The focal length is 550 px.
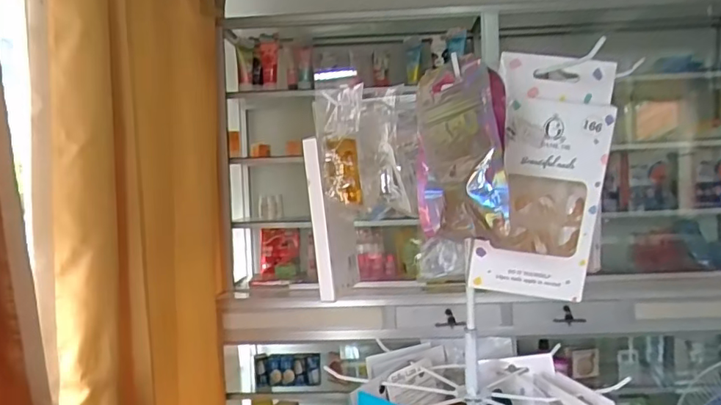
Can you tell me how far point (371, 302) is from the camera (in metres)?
1.771

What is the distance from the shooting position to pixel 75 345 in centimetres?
108.6

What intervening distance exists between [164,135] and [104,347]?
1.704 feet

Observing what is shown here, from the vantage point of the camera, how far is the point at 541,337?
5.863 ft

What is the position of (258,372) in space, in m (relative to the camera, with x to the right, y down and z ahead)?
(-0.348, 0.578, 1.868)

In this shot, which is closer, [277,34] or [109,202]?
[109,202]

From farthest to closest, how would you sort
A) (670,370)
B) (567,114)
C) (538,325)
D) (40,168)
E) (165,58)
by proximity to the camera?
(670,370), (538,325), (165,58), (40,168), (567,114)

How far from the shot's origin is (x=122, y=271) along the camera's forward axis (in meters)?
1.189

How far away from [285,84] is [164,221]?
79.0 cm

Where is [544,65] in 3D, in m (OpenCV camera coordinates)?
(0.108, -0.080, 0.323)

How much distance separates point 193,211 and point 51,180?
51.1 centimetres

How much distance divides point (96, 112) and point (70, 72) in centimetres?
8.5

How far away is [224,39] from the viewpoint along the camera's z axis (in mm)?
1926

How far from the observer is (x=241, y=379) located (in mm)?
2067

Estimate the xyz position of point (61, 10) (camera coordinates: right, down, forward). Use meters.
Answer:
(-0.568, -0.364, 1.043)

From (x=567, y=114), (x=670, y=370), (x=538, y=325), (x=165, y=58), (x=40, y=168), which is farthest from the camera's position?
(x=670, y=370)

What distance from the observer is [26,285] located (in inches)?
33.25

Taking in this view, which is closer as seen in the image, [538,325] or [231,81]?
[538,325]

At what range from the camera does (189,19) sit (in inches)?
60.43

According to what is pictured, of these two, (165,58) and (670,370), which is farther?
(670,370)

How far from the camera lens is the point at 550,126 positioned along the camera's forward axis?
0.322 metres

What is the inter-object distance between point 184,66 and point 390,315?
97.1cm

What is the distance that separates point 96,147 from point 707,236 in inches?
89.53
